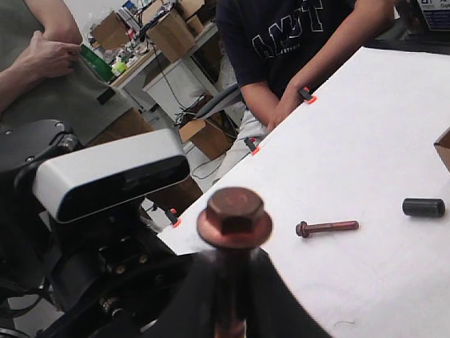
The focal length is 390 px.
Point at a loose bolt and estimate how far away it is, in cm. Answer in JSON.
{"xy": [327, 228], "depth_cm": 42.4}
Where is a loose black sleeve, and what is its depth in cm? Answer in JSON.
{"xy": [424, 207], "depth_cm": 36.0}
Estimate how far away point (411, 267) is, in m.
0.34
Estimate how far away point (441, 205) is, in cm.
35.4
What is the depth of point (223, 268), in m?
0.10
